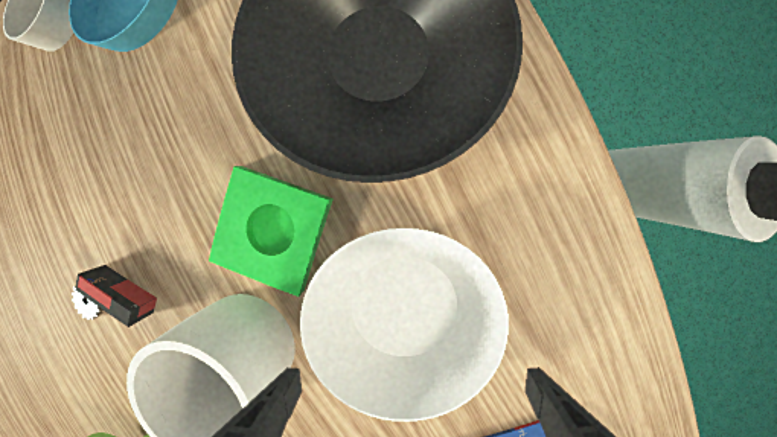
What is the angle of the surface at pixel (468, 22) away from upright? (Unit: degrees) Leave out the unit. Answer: 53
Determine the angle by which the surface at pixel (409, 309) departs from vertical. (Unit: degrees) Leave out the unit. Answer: 90
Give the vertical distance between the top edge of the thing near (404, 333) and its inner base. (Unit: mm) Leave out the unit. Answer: 48
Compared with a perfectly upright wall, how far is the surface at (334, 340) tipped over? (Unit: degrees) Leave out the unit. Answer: 27
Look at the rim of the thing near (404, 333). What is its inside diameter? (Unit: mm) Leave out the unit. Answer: 120
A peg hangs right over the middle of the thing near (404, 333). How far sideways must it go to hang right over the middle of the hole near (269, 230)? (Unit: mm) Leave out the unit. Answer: 105
